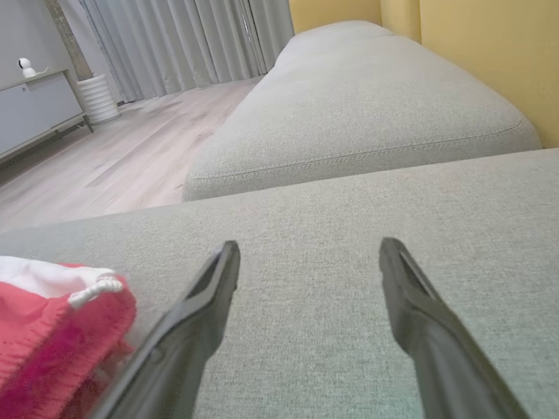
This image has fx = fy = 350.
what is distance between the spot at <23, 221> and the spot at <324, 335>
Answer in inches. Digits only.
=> 70
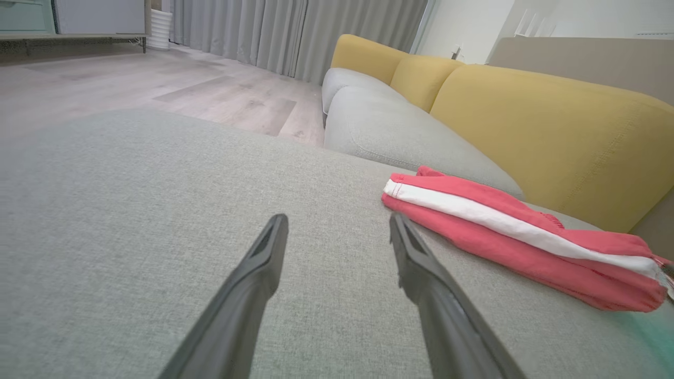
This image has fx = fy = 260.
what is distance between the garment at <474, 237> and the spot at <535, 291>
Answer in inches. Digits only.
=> 3
